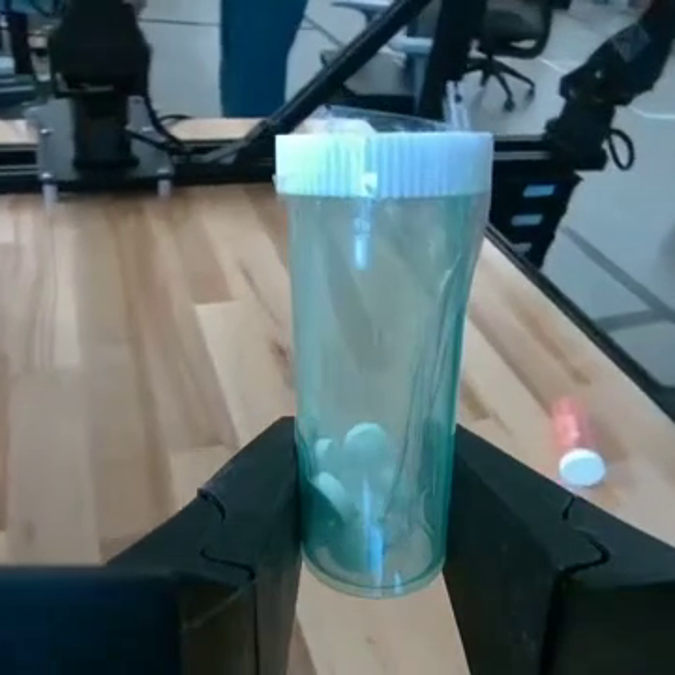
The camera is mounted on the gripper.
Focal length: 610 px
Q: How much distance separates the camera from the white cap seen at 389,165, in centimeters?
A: 7.3
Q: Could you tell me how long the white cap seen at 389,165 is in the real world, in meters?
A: 0.028
